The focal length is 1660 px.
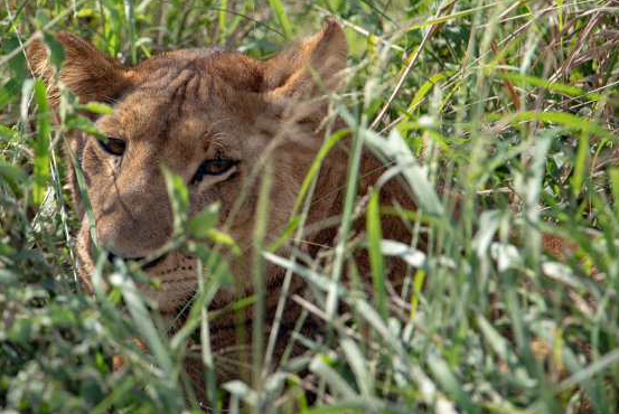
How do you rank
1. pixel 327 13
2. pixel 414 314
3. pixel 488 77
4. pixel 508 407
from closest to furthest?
pixel 508 407 → pixel 414 314 → pixel 488 77 → pixel 327 13

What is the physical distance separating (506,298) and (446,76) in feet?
14.4

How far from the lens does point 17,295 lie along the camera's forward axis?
4.15 meters

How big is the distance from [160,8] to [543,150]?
7324 millimetres

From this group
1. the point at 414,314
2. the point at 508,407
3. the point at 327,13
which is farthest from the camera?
the point at 327,13

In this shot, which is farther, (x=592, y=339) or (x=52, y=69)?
(x=52, y=69)

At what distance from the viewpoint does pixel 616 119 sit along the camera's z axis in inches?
293

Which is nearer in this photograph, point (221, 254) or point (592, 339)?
point (592, 339)

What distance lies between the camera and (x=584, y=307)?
4180mm

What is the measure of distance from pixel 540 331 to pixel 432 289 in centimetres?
35

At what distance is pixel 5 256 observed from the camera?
467 centimetres

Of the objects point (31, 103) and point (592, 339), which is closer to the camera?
point (592, 339)

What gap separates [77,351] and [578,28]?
16.0ft

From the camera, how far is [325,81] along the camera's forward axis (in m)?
6.86

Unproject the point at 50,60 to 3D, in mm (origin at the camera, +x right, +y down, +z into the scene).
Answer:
(-726, -410, 4652)

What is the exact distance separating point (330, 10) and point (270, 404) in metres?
7.33

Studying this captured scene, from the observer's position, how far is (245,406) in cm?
596

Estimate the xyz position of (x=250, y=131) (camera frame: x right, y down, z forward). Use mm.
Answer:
(-250, -318, 6981)

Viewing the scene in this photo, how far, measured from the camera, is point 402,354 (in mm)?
4003

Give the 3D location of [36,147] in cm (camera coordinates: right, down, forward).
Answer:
(-79, -17, 481)

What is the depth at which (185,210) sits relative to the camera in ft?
13.1

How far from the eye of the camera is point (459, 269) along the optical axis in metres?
4.14

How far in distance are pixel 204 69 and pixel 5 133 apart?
4.95 ft
